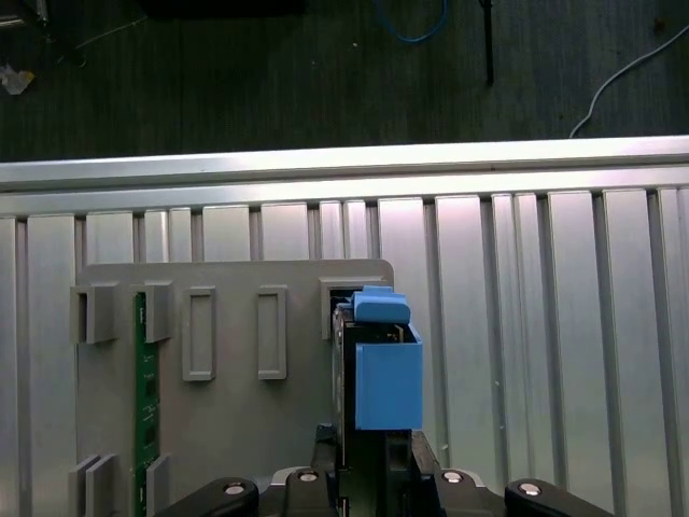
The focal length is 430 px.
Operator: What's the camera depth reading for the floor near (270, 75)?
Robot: 44.4 inches
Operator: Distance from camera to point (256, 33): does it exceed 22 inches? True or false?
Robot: True
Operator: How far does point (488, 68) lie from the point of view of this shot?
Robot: 45.3 inches
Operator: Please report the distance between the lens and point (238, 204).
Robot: 11.5 inches
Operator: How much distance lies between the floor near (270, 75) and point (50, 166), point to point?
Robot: 37.3 inches
